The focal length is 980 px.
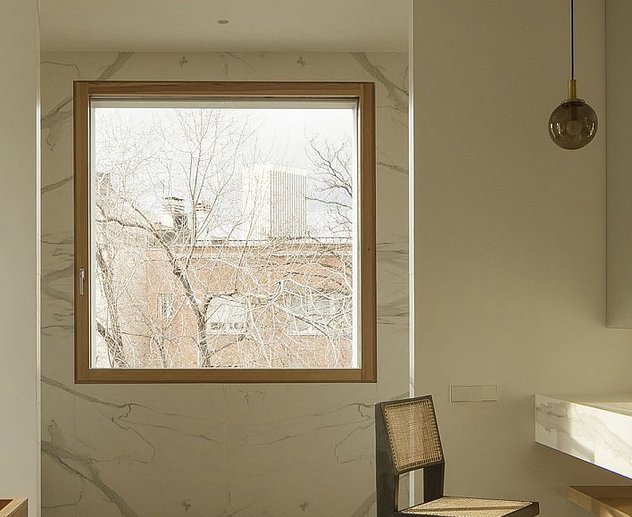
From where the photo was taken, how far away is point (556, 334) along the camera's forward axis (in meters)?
4.52

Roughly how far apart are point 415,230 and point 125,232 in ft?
6.37

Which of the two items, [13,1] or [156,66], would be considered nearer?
[13,1]

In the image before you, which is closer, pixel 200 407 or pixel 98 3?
pixel 98 3

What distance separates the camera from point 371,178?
5.72m

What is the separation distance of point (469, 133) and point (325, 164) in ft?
4.70

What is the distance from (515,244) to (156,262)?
2.15m

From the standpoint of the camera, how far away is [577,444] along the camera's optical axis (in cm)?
403

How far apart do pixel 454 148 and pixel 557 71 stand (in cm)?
59

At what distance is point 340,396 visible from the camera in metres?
5.63

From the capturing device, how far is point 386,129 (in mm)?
5747

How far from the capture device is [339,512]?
5567mm

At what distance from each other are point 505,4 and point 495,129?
567mm

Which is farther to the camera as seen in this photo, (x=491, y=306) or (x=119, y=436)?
(x=119, y=436)

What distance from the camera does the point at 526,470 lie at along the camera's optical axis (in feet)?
14.7

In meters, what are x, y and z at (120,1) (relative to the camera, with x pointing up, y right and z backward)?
(1.22, -0.93, -4.66)

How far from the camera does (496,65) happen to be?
4.56 metres

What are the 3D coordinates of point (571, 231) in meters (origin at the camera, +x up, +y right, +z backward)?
(0.12, 1.15, -4.56)

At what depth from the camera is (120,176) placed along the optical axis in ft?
18.6

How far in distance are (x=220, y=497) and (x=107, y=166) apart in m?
2.01

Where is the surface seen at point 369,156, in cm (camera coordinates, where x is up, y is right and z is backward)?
(58, 30, -573)
